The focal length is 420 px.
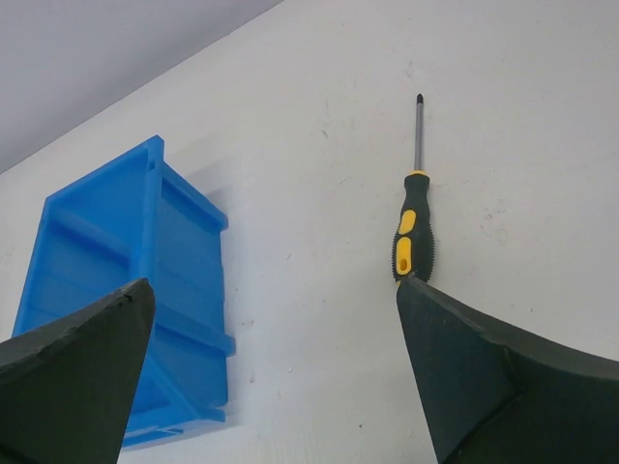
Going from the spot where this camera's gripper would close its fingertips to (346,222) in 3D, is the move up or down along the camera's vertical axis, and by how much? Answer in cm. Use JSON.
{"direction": "up", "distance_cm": 2.7}

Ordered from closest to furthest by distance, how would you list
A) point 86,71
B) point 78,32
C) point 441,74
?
point 441,74 → point 78,32 → point 86,71

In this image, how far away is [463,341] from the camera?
0.10 meters

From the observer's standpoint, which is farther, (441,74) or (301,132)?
(301,132)

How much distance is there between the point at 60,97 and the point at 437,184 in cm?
67.8

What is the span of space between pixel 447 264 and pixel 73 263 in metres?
0.36

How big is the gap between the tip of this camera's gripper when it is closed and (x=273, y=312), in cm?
21.8

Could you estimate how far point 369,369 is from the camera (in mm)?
303

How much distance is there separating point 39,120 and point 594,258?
85.1 cm

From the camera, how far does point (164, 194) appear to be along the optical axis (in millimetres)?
362

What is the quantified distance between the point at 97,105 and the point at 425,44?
1.907 ft

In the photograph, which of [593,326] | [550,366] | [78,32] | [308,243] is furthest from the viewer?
[78,32]

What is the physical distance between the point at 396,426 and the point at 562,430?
0.23 m

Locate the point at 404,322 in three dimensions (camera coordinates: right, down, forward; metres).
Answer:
(0.033, 0.031, 0.146)

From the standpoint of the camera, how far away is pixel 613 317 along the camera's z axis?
259 mm

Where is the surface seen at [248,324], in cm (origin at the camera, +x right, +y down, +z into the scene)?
(-5.4, 8.2, 36.5)

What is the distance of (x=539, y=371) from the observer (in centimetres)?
7.3

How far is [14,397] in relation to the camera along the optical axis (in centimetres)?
6.7

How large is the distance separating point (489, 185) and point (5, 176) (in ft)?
2.85

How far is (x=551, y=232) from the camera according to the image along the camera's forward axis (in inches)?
11.67

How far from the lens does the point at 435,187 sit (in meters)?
0.35

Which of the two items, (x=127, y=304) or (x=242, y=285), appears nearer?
(x=127, y=304)

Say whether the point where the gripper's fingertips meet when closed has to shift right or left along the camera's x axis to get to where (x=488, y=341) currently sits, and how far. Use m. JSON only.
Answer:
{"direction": "right", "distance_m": 0.049}

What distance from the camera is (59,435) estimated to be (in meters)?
0.08

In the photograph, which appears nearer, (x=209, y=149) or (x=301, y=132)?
(x=301, y=132)

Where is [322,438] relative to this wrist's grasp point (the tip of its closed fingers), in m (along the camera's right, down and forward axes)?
(0.020, 0.127, 0.145)

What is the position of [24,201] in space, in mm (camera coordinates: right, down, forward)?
(-492, -53, 684)
